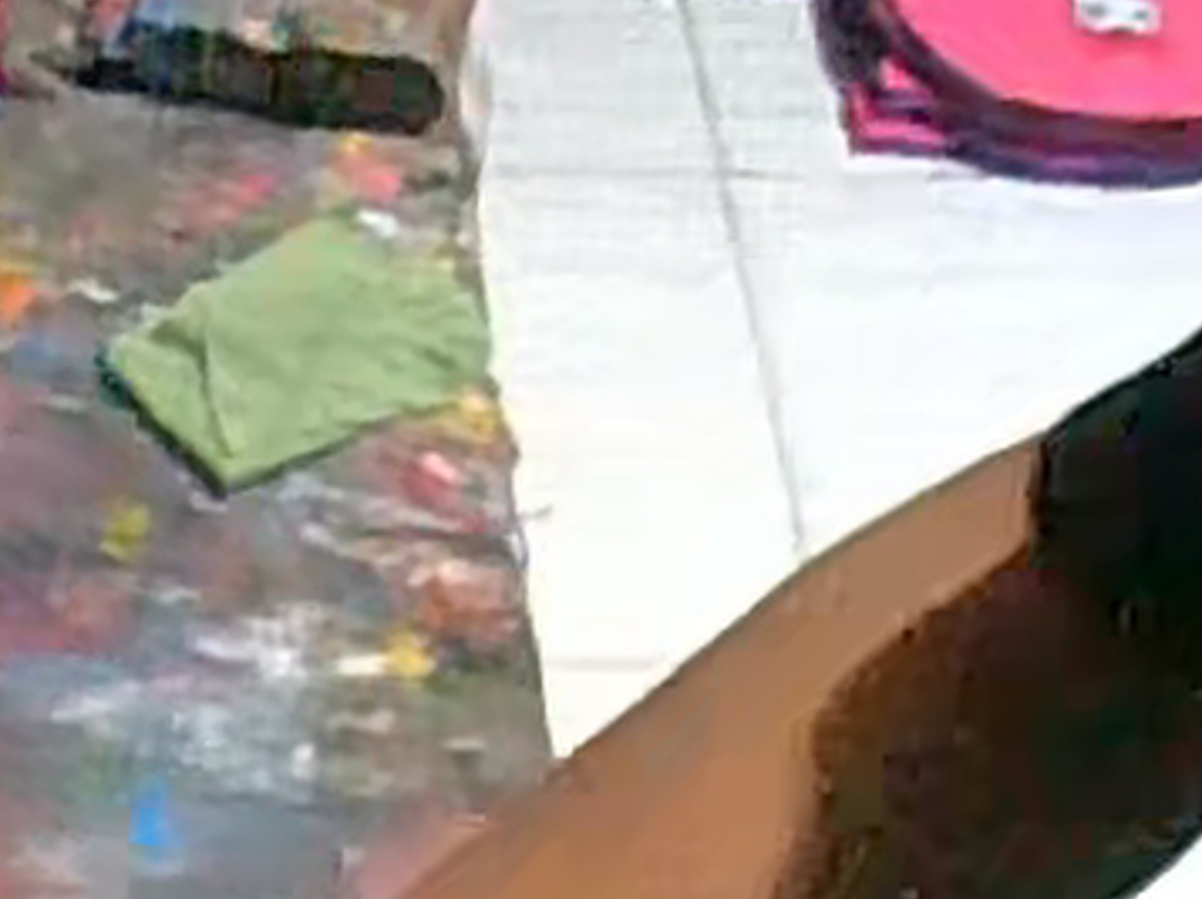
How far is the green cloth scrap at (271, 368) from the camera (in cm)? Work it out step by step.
Edge pixels: (133, 411), (475, 271)
Actual span: about 8.9 cm
Span in the image = sqrt((475 - 133)^2 + (411 - 271)^2) = 370 px
Focal length: about 2660 px
Depth = focal length * actual span / span in the image = 2660 * 8.9 / 370 = 64.0 cm
